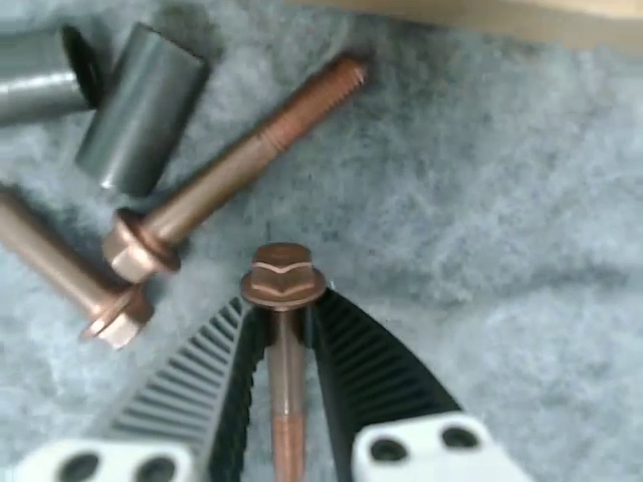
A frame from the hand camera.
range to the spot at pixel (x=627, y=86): 11 centimeters
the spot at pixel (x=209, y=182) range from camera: 11 centimeters
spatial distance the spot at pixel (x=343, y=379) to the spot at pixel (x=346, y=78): 7 centimeters
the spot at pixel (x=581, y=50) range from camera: 11 centimeters
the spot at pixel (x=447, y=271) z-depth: 13 centimeters
